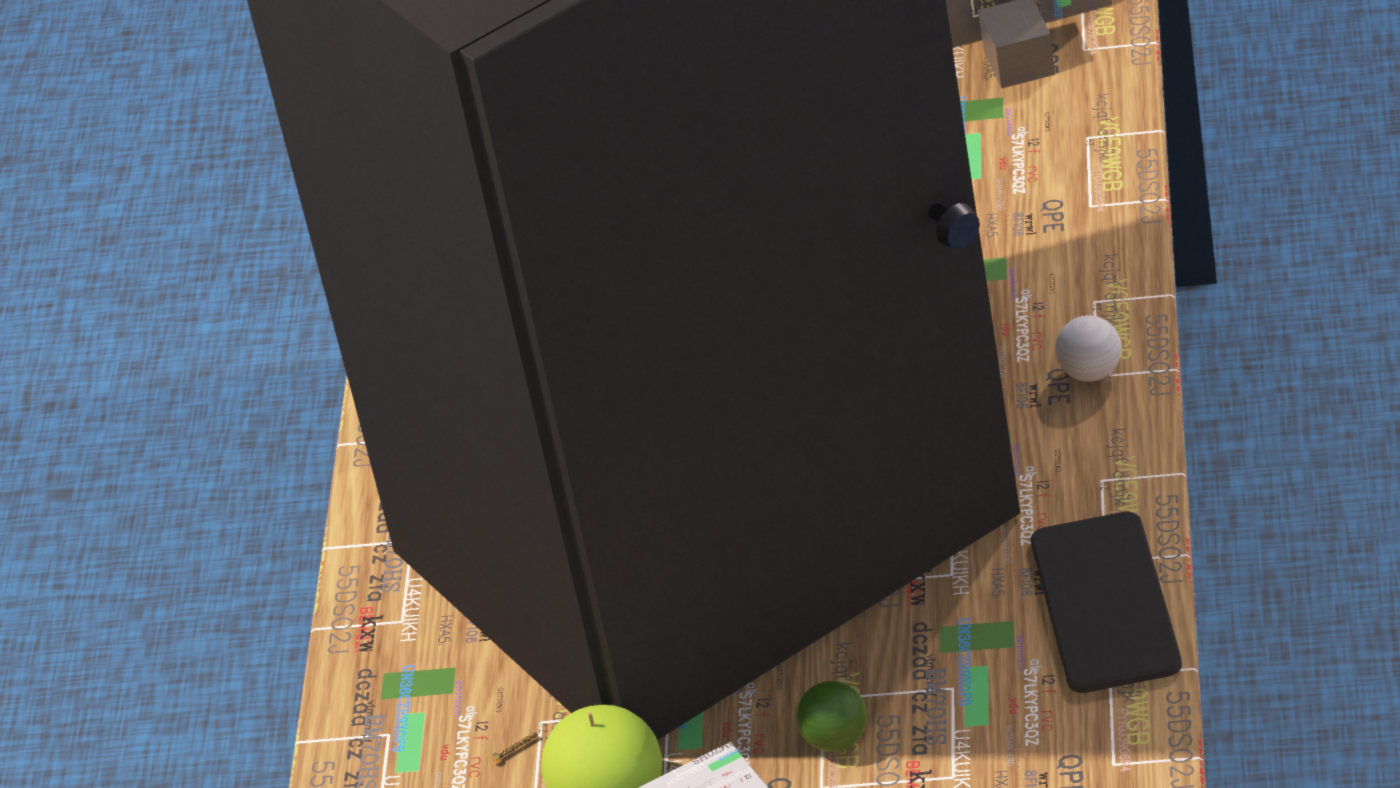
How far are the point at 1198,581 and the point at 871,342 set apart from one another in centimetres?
125.8

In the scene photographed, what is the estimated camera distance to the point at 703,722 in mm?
2893

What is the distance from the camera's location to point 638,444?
2748 millimetres

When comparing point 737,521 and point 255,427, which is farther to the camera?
point 255,427

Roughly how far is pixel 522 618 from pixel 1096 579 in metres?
0.36

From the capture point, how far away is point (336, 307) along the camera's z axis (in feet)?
9.53

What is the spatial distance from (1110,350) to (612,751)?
18.55 inches

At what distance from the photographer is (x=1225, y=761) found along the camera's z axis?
152.12 inches

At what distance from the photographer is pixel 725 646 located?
2879 millimetres

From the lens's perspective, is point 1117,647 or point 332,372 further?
point 332,372

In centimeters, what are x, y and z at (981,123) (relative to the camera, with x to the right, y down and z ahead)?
(19.7, -18.9, 329.7)

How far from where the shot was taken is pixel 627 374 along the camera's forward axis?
2.71 metres

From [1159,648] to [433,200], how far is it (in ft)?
1.78

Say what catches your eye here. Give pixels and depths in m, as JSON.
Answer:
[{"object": "block", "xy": [1016, 42], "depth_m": 3.300}, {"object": "ball", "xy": [1088, 348], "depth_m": 3.046}]

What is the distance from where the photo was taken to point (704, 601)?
9.344 ft

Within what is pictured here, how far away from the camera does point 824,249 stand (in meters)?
2.76

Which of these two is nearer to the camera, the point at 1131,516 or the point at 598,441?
the point at 598,441

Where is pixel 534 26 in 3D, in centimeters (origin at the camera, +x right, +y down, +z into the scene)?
(-8.9, -19.8, 254.4)
